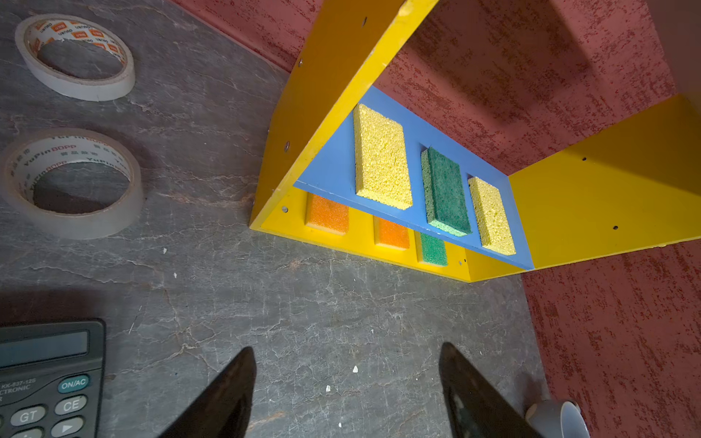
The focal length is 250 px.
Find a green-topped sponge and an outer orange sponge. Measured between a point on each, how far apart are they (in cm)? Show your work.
Green-topped sponge: pixel (446, 210), depth ≈ 33.8 cm
Outer orange sponge: pixel (327, 213), depth ≈ 38.7 cm
Offset across the image ≈ 16.8 cm
Depth offset = 38.7 - 33.8 = 4.9 cm
Distance = √(offset across the image² + depth offset²) = √(16.8² + 4.9²) = 17.5 cm
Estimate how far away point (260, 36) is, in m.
0.462
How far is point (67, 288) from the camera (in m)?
0.231
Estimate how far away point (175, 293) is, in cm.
27.5
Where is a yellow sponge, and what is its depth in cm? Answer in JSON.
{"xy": [383, 184], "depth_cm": 28.7}
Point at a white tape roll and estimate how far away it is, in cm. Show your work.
Pixel: (62, 142)
Opposite edges: (71, 128), (71, 238)
Apparent size = 238 - 128 = 110 px
Actual size ≈ 9.9 cm
Distance = focal length × actual size / apparent size = 250 × 9.9 / 110 = 22.5 cm
